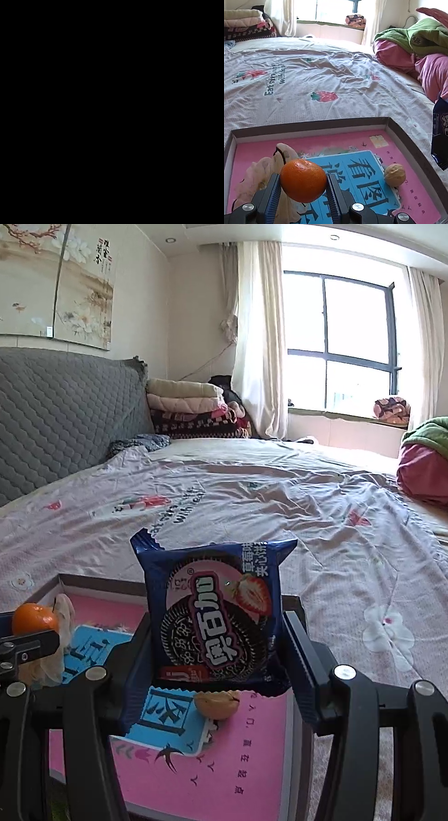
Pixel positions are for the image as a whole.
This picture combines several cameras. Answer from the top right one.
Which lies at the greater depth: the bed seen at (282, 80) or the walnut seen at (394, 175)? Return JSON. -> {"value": "bed"}
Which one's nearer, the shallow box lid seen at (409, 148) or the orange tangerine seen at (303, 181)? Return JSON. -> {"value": "orange tangerine"}
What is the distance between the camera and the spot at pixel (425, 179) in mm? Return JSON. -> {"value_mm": 204}
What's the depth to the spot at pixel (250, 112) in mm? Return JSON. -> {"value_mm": 300}
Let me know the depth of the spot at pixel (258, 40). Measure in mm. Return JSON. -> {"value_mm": 1245}
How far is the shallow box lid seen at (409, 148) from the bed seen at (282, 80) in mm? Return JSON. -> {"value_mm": 387}
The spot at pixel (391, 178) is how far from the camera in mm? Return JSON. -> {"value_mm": 188}
